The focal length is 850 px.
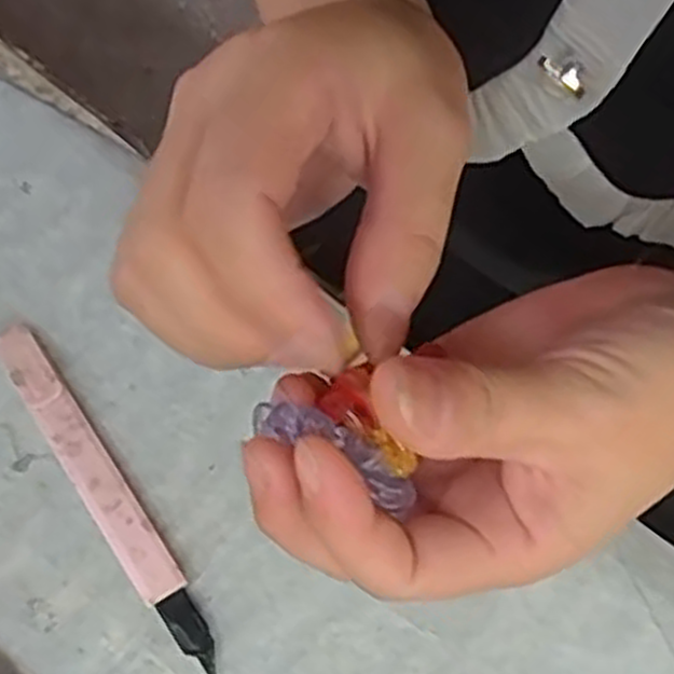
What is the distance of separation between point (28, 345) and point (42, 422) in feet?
0.096

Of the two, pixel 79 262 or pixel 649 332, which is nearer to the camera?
pixel 649 332

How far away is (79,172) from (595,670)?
0.260 m

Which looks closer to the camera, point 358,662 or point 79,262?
point 358,662

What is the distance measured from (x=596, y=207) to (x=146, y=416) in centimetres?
16.8

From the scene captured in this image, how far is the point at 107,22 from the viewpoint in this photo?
1385 millimetres

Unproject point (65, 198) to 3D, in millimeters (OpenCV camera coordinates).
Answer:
(-106, -53, 332)

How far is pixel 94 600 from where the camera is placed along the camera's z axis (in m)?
0.273

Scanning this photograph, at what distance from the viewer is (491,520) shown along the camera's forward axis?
184 mm

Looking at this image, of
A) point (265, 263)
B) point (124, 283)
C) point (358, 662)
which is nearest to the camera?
point (265, 263)

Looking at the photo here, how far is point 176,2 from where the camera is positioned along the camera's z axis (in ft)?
4.566

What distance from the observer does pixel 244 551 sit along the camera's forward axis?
0.920 feet

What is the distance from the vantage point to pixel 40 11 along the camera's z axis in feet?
4.530

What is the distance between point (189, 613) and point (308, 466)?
0.420 ft

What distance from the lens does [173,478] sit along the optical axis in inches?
11.44

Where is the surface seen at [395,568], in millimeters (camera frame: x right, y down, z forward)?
(12, 47, 170)

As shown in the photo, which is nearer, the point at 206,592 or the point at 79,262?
the point at 206,592

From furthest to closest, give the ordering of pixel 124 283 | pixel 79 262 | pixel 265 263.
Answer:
pixel 79 262 → pixel 124 283 → pixel 265 263

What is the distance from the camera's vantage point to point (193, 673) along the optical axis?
265 millimetres

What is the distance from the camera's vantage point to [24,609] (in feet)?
0.887

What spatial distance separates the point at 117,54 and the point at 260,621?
4.109 feet

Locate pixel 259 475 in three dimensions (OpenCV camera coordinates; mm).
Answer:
(-16, 28, 171)
